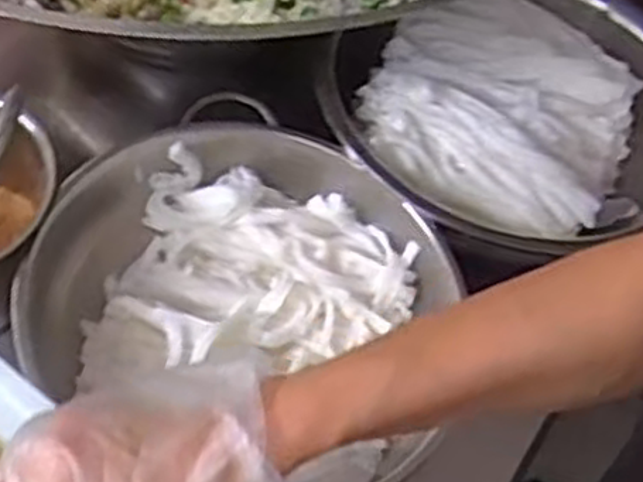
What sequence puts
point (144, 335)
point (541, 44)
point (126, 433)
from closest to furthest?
point (126, 433)
point (144, 335)
point (541, 44)

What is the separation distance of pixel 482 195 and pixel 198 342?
243 mm

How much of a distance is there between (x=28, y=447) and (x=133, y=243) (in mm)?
310

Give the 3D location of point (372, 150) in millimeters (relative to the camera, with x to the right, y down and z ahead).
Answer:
(36, -66, 706)

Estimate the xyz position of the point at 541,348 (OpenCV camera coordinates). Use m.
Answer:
(0.090, 0.044, 0.421)

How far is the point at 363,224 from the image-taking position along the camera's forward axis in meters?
0.706

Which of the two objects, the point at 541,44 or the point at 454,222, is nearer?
the point at 454,222

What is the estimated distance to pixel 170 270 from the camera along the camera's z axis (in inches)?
26.84

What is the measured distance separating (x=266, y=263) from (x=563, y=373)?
0.297m

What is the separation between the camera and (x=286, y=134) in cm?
68.6

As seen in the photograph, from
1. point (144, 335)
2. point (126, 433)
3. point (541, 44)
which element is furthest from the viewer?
point (541, 44)

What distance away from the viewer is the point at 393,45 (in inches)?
31.86

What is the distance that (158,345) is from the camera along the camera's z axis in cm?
62.8

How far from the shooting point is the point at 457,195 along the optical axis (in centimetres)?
72.4

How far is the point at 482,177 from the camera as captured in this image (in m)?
0.730

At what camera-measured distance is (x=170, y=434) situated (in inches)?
16.13

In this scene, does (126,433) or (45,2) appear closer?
(126,433)

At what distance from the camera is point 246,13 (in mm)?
668

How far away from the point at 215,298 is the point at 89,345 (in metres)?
0.091

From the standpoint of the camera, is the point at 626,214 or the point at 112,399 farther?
the point at 626,214

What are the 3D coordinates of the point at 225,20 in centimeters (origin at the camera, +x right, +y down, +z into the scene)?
(-6.7, -15.6, 67.0)

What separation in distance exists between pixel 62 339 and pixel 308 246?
0.180 metres

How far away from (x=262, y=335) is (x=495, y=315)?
0.784ft
